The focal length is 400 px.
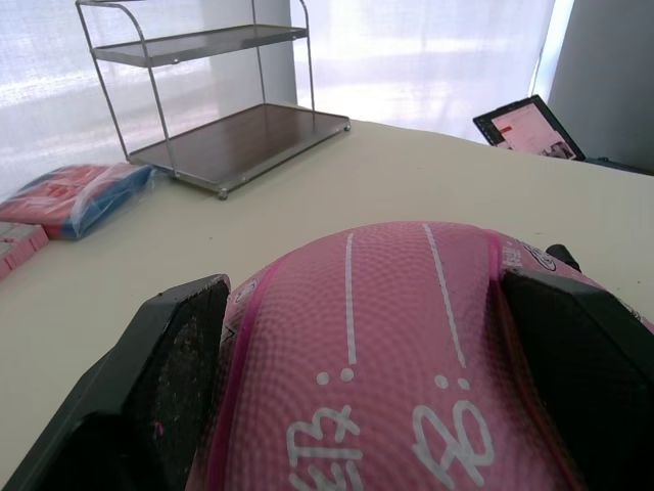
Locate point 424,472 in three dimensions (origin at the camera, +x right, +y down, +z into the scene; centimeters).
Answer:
(1.5, 3.5, 6.3)

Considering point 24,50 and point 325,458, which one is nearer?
point 325,458

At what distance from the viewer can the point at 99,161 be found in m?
0.673

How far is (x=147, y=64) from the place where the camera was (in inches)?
17.61

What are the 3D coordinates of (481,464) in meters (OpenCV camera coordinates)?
(0.025, 0.036, 0.065)

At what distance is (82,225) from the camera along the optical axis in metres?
0.430

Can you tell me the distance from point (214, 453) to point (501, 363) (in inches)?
2.40

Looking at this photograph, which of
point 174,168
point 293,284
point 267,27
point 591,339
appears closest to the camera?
point 591,339

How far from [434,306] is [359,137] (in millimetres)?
609

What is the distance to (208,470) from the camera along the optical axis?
78 millimetres

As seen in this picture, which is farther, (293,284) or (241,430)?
(293,284)

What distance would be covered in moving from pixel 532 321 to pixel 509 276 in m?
0.013

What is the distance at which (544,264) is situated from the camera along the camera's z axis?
0.107 meters

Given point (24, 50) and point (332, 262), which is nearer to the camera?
point (332, 262)

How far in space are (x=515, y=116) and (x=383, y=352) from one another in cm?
108.2

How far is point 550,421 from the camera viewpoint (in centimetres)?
7.7

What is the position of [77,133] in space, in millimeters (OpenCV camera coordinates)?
(-401, -181, 634)

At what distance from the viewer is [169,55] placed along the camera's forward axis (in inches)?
18.30

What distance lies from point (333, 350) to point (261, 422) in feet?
0.063

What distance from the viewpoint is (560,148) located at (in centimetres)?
100.3

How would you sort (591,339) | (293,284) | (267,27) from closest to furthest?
1. (591,339)
2. (293,284)
3. (267,27)

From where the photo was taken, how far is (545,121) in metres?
1.033
